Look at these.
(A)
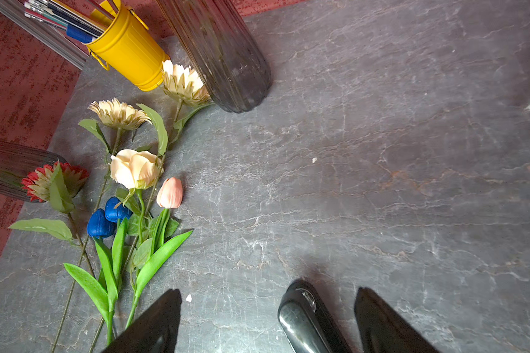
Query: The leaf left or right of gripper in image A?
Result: Left
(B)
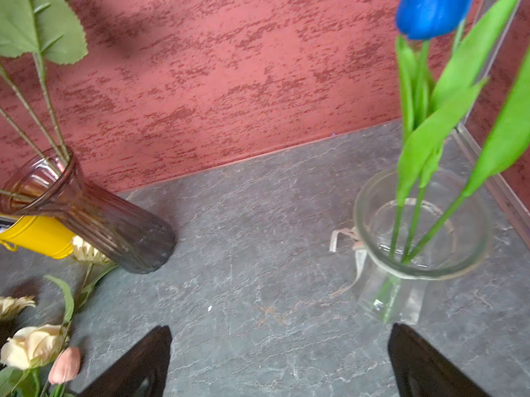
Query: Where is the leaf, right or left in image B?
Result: Right
